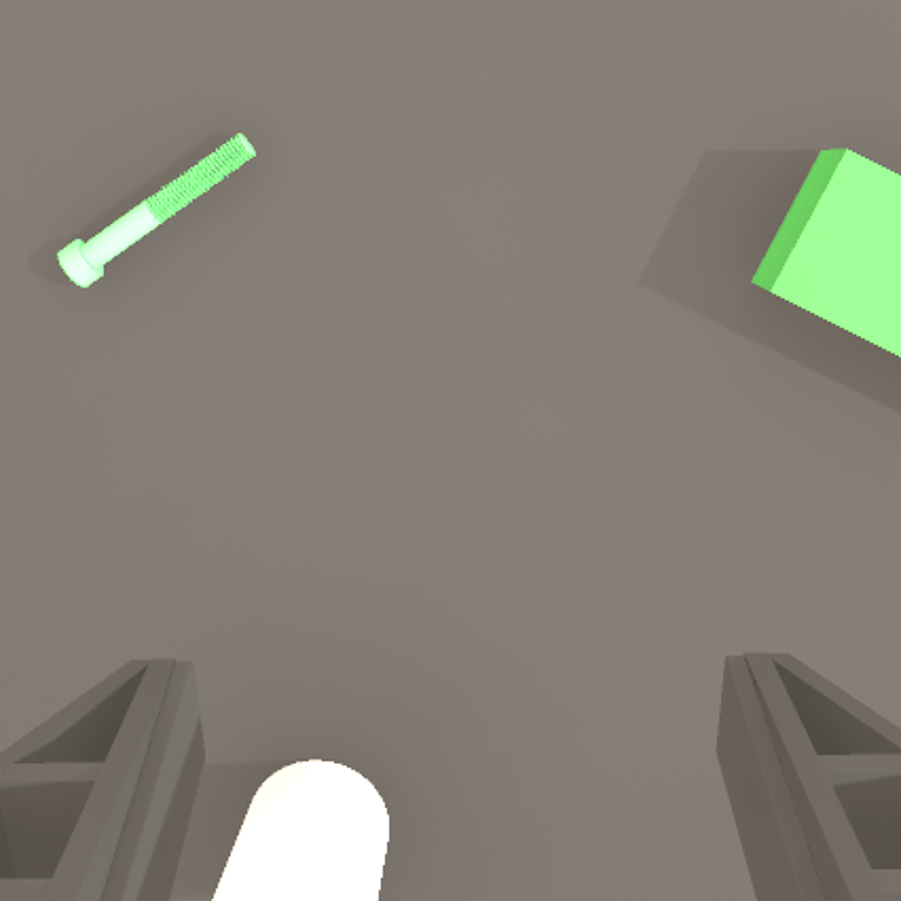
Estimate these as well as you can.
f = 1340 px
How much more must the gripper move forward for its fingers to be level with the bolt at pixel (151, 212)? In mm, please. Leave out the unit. 107
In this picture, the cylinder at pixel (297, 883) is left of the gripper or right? left
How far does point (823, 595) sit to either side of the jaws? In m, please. right: 0.057
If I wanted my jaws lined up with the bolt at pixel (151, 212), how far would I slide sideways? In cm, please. left: 4.4
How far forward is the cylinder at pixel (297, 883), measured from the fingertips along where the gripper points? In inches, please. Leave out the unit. 2.1
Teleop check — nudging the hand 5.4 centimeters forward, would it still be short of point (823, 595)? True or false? True.
